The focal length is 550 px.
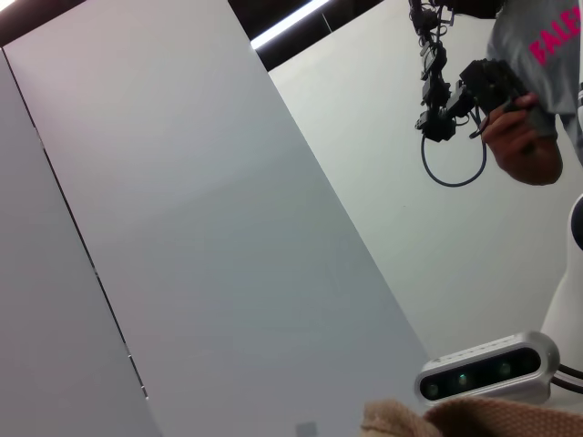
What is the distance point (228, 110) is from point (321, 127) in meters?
1.684

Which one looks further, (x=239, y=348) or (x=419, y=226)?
(x=419, y=226)

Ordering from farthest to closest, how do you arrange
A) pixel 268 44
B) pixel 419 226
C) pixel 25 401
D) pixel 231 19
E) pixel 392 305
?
pixel 268 44
pixel 419 226
pixel 231 19
pixel 392 305
pixel 25 401

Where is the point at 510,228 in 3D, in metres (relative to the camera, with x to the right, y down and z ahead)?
(0.917, 0.033, 2.280)

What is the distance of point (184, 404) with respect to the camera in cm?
87.0

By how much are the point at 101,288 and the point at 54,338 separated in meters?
0.171

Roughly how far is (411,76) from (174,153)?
181.8 cm

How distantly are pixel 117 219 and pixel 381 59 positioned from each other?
1.924 m

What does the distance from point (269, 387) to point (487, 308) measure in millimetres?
1641

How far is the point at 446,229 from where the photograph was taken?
2.347 m

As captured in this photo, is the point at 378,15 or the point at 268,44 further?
the point at 268,44

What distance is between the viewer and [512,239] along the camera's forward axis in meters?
2.270

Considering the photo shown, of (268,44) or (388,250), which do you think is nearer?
(388,250)

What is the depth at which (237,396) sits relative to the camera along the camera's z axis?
852mm

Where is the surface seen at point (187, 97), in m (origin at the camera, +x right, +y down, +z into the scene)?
(-0.171, -0.215, 0.969)

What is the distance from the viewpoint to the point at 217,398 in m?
0.859

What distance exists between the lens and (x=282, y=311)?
85.9 centimetres

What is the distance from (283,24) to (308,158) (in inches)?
140.02

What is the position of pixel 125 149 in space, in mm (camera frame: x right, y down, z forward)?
(-282, -126, 981)

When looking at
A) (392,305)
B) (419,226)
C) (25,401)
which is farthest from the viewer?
(419,226)

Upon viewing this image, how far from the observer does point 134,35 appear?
1019 mm

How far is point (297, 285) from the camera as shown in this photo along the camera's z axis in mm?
860

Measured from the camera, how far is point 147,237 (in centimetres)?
93.9
